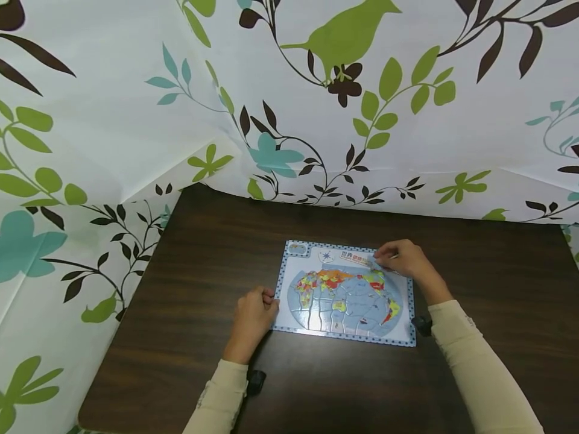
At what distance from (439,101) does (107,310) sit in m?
0.685

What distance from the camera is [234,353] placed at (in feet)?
1.509

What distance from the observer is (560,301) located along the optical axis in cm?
51.6

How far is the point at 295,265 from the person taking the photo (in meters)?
0.640

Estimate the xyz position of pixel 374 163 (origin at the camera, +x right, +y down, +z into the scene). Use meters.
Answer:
(0.148, -0.103, 0.470)

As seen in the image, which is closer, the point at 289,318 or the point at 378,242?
the point at 289,318

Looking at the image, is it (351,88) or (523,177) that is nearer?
(351,88)

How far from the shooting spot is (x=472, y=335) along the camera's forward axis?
0.379 meters

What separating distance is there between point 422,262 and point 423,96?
0.313 metres

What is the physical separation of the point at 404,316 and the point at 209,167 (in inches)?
21.07

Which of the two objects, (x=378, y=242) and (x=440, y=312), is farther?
(x=378, y=242)

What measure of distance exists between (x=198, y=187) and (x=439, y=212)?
63.0cm

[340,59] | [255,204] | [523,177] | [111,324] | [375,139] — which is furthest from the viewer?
[255,204]

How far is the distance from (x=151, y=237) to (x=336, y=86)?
554 millimetres

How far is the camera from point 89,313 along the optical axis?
51.9 centimetres

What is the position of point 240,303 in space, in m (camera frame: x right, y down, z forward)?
(-0.090, 0.177, 0.524)

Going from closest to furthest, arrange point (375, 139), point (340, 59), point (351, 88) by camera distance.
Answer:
point (340, 59), point (351, 88), point (375, 139)

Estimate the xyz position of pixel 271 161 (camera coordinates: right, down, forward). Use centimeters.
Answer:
(-3.0, -10.8, 48.8)

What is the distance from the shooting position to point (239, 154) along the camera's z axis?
63.3cm

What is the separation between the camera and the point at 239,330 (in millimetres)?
487

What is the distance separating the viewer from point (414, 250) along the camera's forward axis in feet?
1.682

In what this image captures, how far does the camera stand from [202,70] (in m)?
0.415

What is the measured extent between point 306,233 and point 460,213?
373mm
